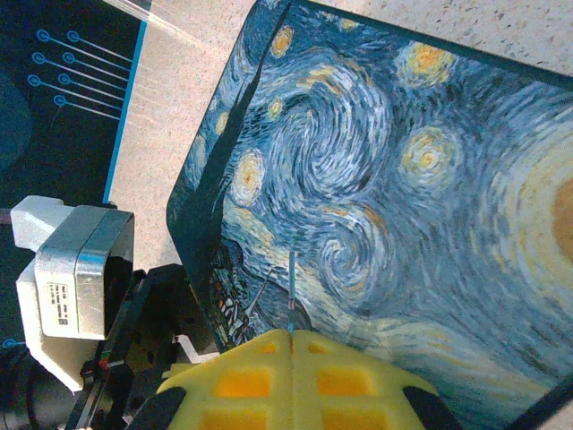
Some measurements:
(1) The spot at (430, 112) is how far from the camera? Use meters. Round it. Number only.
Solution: 0.08
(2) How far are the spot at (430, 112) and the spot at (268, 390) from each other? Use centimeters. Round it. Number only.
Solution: 7
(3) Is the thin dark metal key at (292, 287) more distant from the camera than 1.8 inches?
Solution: yes
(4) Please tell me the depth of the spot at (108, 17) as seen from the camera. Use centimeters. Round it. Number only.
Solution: 62
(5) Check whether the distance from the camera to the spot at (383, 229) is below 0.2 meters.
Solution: yes
